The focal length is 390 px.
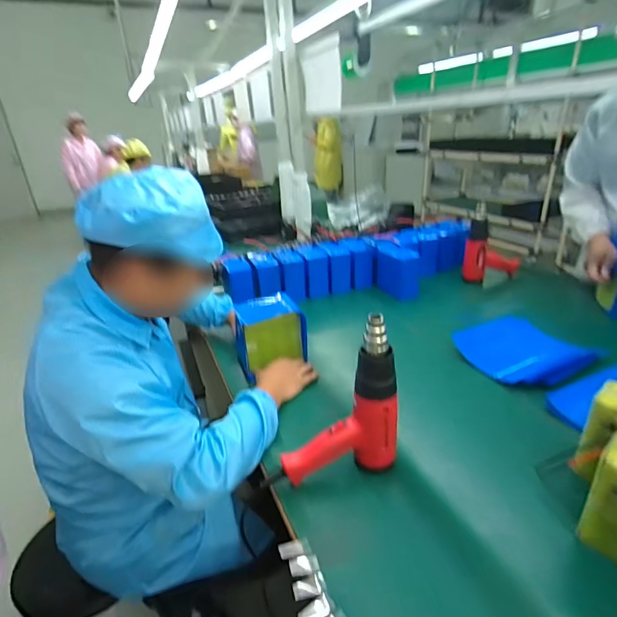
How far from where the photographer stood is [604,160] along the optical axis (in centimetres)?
110.1

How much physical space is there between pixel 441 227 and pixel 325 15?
3.854 feet

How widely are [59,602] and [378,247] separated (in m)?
1.241

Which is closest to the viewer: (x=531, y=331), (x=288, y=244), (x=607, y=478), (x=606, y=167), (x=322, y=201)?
(x=607, y=478)

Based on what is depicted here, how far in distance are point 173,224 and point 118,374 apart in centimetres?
24.1

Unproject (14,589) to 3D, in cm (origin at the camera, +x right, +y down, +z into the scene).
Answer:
(-63.5, 60.8, 84.5)

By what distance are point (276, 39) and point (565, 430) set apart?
1.706 meters

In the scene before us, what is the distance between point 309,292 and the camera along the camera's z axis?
1.314 meters

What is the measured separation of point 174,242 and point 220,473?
365 millimetres

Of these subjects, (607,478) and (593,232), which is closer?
(607,478)

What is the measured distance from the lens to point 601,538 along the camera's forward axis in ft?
1.669

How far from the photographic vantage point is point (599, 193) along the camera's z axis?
44.67 inches

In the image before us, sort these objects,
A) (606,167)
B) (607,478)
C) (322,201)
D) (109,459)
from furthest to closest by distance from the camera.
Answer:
(322,201)
(606,167)
(109,459)
(607,478)

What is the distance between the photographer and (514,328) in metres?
1.033

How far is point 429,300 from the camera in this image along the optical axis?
4.861 ft

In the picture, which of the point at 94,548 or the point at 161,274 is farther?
the point at 94,548

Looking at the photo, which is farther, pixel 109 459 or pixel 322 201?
pixel 322 201

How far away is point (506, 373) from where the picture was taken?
0.881 metres

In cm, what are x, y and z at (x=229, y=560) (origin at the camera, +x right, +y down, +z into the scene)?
(-16.5, 52.4, 81.4)

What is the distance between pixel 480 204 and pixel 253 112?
1.430m

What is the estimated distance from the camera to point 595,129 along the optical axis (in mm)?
1096

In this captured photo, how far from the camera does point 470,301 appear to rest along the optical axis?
4.539 feet

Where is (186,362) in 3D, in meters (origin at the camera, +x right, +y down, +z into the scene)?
(-0.450, 0.201, 1.446)
